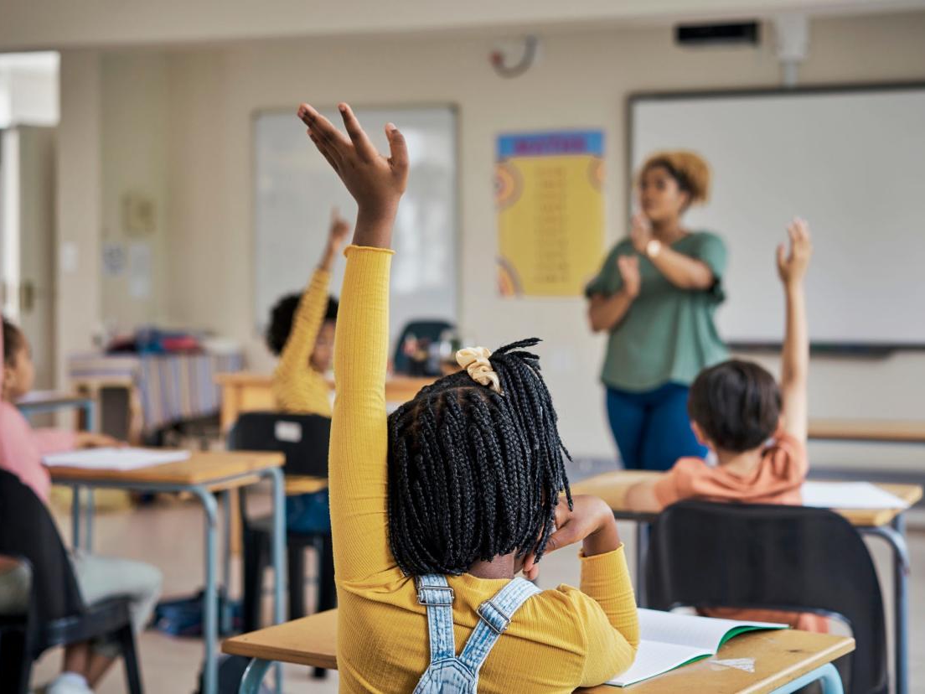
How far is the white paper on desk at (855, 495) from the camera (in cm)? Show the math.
Edges: (802, 503), (909, 503)
True size: about 21.1 cm
Apparent size = 909 - 802 = 107 px
Focal length: about 1240 px
Depth = focal length * true size / apparent size = 1240 * 21.1 / 107 = 244.5 cm
